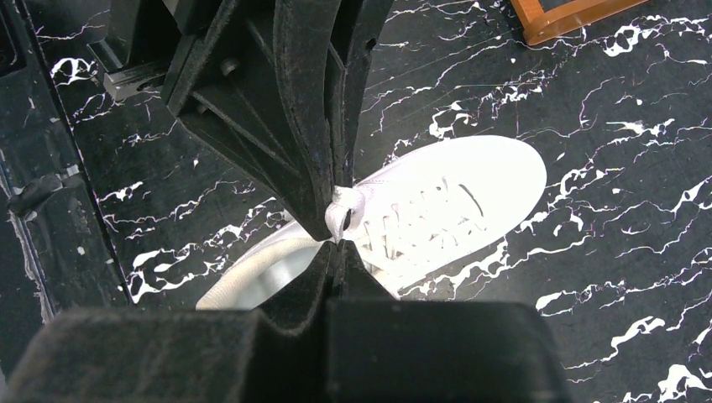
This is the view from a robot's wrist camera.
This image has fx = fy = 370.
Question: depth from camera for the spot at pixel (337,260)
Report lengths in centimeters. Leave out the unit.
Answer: 11.7

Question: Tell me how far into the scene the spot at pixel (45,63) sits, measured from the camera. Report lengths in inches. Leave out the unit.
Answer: 13.7

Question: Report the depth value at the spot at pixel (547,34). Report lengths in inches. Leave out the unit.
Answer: 13.4

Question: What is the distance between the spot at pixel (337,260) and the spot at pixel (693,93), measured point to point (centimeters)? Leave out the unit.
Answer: 42.0

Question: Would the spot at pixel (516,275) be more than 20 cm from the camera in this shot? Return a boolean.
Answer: True

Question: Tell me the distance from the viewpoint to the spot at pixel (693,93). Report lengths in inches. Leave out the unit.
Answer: 13.6

